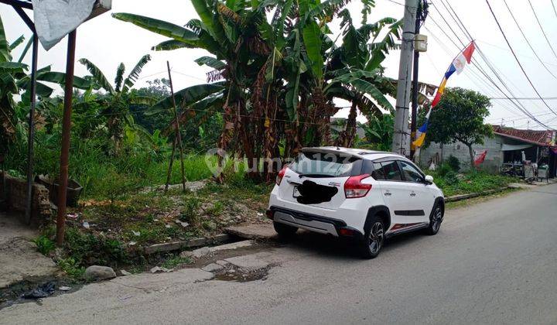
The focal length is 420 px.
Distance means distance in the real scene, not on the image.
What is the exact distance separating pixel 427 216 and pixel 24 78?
358 inches

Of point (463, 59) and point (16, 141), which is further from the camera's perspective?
point (463, 59)

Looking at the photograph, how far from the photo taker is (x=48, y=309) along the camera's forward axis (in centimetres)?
415

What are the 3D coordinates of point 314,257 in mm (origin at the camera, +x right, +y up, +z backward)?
(555, -1461, -6480)

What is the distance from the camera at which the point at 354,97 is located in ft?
39.2

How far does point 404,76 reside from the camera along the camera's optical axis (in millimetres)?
10453

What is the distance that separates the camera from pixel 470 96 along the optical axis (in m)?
24.5

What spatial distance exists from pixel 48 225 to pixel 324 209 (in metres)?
3.97

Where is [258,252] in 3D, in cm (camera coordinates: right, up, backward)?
(-31, -142, -663)

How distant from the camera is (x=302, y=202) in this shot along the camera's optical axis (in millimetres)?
6551

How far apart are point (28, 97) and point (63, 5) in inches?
227

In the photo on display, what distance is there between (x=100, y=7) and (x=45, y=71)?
6017 millimetres

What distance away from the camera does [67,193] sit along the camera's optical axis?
6.83 meters

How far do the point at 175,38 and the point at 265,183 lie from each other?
4324 millimetres

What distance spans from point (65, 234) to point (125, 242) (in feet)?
2.67

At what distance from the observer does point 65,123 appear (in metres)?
5.52

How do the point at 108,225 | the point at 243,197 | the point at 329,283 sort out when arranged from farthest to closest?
the point at 243,197, the point at 108,225, the point at 329,283

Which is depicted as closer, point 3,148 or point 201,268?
point 201,268

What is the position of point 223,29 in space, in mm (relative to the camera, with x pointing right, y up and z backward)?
(-1280, 3115, -9867)

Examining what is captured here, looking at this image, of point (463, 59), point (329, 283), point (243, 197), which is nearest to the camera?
point (329, 283)

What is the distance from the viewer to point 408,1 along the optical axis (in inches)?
416

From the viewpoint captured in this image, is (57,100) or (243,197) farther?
(57,100)

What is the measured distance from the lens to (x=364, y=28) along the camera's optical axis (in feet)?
38.5
